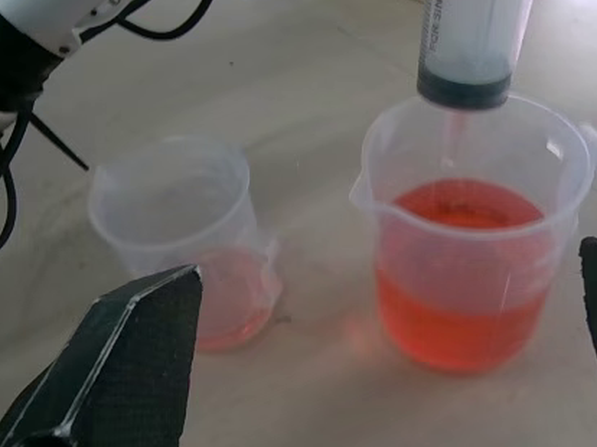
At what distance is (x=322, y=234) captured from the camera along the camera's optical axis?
0.34m

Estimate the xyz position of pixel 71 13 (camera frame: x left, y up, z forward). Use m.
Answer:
(0.100, 0.093, 0.259)

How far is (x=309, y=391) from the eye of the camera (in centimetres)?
27.2

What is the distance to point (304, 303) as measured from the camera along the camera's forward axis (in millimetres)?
308

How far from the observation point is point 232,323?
28.3cm

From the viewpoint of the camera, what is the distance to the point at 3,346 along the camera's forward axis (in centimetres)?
31.2

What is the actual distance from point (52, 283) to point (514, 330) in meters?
0.26

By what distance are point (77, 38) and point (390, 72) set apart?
256 millimetres

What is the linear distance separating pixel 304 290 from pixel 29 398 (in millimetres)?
253

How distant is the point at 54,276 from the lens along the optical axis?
0.34m

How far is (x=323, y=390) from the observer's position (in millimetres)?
272

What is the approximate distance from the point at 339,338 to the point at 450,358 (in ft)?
0.19

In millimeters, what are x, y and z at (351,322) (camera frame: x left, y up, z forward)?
(-28, -52, 297)

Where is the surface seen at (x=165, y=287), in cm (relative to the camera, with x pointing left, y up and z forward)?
(2.0, -1.0, 8.6)

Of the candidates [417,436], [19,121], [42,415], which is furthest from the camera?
[19,121]

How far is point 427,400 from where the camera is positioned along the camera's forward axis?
26.2 cm

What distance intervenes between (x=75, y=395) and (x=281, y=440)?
0.21 m

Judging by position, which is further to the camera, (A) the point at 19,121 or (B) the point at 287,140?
(B) the point at 287,140

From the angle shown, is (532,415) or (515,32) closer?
(515,32)

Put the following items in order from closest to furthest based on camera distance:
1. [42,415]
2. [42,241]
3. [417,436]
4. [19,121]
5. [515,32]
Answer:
[42,415] → [515,32] → [417,436] → [19,121] → [42,241]

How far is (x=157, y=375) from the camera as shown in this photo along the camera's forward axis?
0.263 ft

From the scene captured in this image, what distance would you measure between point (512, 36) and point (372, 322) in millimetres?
157
